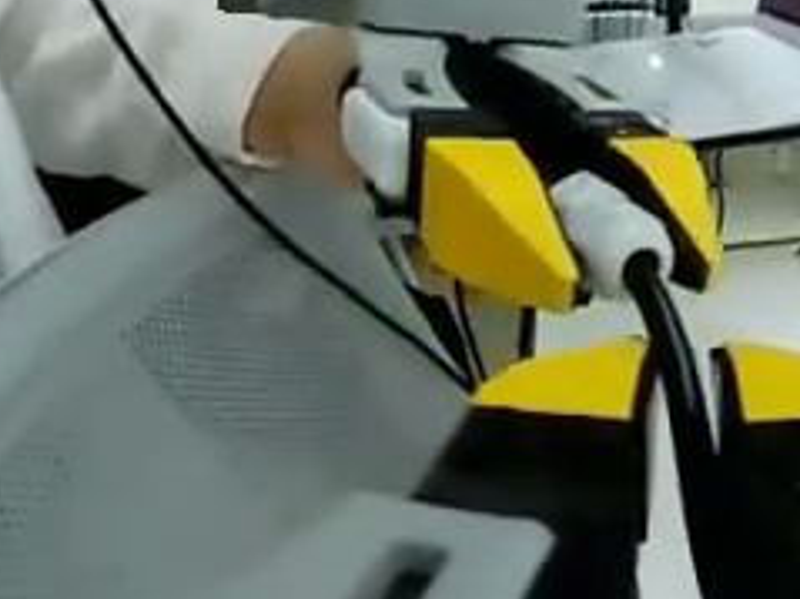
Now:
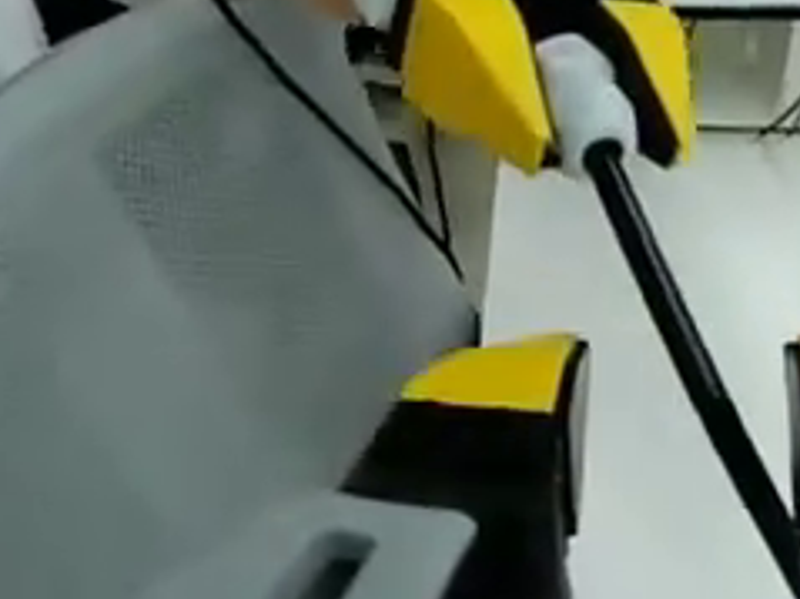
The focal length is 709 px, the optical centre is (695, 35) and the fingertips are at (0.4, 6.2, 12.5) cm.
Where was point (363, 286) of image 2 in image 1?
[402, 446]
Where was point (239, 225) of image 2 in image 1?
[273, 392]
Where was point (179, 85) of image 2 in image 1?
[198, 266]
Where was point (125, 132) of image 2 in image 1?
[150, 313]
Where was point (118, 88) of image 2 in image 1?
[139, 272]
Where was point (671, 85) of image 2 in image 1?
[691, 212]
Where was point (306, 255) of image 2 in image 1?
[343, 416]
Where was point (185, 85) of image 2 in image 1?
[204, 266]
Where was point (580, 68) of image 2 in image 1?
[599, 201]
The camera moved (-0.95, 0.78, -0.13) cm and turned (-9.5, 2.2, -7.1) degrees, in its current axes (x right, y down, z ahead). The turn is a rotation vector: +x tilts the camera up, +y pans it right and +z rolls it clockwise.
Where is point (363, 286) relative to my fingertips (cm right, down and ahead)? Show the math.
In image 1: (402, 446)
Lens distortion: too large to triangulate
Depth: about 30.1 cm
Right of the camera: about -16.1 cm
Down from the camera: about 12.1 cm
From the fingertips = (right, down, depth) - fingertips = (-16.1, 12.1, 30.1) - (0.4, 6.2, 12.5) = (-16.5, 5.9, 17.6) cm
Between the fingers? no
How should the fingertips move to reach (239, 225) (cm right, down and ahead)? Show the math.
In image 1: (273, 392)
Lens distortion: too large to triangulate
Depth: about 23.4 cm
Right of the camera: about -18.3 cm
Down from the camera: about 7.6 cm
From the fingertips = (right, down, depth) - fingertips = (-18.3, 7.6, 23.4) - (0.4, 6.2, 12.5) = (-18.7, 1.4, 10.9) cm
Between the fingers? no
